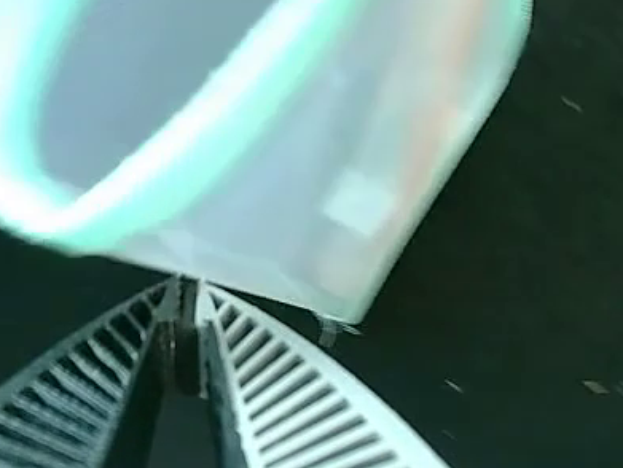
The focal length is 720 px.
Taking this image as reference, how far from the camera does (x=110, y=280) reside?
30.4 cm

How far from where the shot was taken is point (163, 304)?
13.5cm

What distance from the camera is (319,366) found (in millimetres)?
111

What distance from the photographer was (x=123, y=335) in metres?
0.126

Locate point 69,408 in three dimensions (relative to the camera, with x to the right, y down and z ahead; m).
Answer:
(-0.034, 0.025, 0.102)

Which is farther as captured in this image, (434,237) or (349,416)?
(434,237)

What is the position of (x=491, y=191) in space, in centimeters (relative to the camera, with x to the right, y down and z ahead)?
(7.0, -1.7, 28.8)

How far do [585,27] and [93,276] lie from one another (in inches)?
8.85

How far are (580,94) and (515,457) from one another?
14.0 cm

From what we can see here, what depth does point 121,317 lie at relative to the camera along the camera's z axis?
130 millimetres

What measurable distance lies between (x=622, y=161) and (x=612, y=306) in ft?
0.179

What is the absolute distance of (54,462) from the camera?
0.092m

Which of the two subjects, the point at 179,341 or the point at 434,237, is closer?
the point at 179,341

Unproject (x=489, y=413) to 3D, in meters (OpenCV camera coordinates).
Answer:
(0.067, 0.067, 0.282)

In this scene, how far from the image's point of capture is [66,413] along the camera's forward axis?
0.332ft

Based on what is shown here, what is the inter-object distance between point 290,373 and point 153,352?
0.093ft

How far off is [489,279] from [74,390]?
20.7 cm

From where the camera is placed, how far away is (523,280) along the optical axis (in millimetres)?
283

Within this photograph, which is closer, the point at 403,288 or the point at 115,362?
the point at 115,362

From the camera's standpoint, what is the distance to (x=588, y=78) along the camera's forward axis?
286 millimetres

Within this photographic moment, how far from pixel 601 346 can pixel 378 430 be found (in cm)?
20.5
